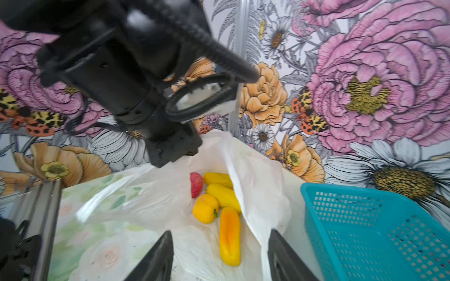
What's the elongated yellow fruit seen at <230, 223>'s width, in cm? Reply in plain English. Side to side, the width of the elongated yellow fruit seen at <230, 223> is about 4.4 cm.
Give me the direct distance from the teal basket seen at <375, 237> to the elongated yellow fruit seen at <230, 223>. Measure in cm. Reply in plain English. Measured in 3D, the distance from the teal basket seen at <375, 237> to the elongated yellow fruit seen at <230, 223> is 37.8 cm.
